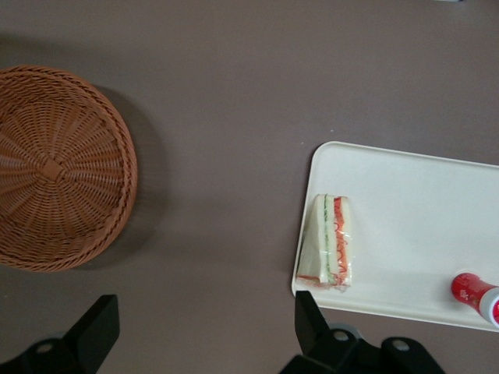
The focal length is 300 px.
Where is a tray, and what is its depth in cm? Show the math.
Pixel: (405, 195)
Edge pixels: (393, 317), (416, 154)
Span in the image = √((416 − 393)² + (317 − 154)²) = 165 px
Real span ≈ 26.5 cm
Depth = focal length × real span ÷ span in the image = 300 × 26.5 ÷ 165 = 48.2 cm
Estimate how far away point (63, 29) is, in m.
0.468
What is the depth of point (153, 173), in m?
0.482
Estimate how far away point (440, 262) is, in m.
0.484
